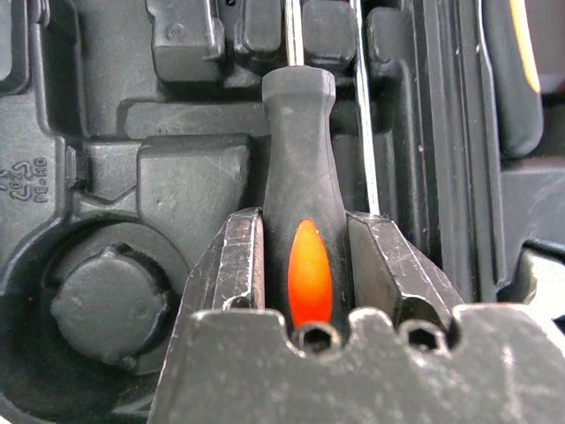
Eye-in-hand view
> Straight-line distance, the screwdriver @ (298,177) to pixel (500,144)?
About 74 mm.
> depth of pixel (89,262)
About 100 mm.
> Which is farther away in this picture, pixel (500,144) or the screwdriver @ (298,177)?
Pixel (500,144).
